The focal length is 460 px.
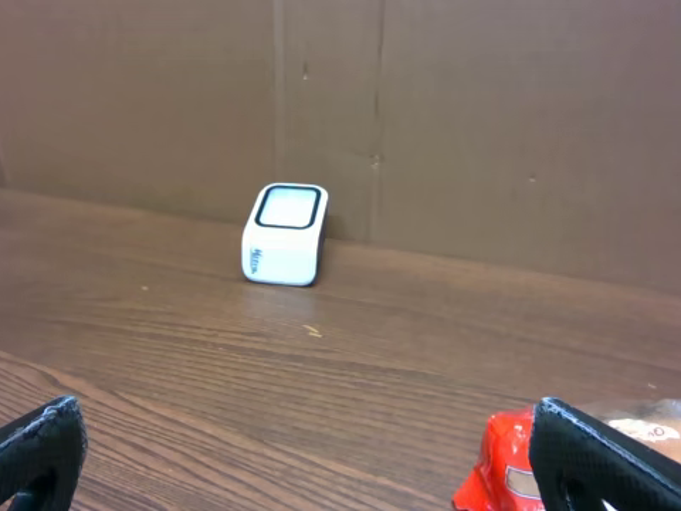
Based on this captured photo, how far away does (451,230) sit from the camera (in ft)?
2.059

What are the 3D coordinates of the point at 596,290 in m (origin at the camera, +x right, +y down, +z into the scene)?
(0.301, 0.041, 0.565)

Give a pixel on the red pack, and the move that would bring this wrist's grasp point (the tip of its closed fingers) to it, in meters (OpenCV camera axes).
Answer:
(511, 462), offset (0.100, 0.078, 0.163)

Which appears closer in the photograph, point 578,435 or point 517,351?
point 578,435

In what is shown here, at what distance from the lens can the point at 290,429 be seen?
1.122 ft

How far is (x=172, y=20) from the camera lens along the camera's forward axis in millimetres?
646

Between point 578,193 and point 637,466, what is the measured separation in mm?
554

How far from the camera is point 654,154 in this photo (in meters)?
0.521

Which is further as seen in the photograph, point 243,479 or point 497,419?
point 243,479

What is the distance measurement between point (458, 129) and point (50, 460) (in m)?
0.568

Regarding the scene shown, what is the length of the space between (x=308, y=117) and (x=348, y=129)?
0.196ft

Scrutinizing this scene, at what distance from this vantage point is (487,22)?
1.712 feet

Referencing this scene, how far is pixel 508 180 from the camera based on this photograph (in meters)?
0.579

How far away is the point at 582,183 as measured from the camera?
555mm

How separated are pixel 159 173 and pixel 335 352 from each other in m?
0.502

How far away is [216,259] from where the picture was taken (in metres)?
0.604

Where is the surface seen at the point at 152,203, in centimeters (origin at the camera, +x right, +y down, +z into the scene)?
(-33.3, -9.2, 78.9)

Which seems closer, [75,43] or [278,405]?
[278,405]

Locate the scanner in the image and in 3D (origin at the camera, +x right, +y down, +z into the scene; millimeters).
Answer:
[285, 233], at (-64, -26, 530)
